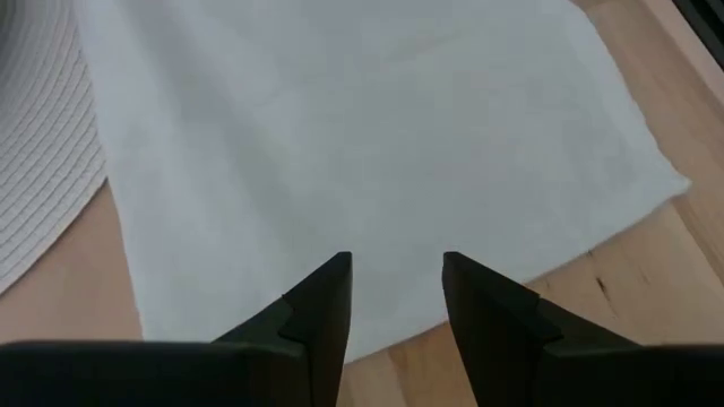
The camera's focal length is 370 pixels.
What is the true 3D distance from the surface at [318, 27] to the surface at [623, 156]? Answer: Around 152 mm.
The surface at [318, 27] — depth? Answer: Around 180 mm.
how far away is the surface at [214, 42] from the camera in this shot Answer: Around 180 mm.
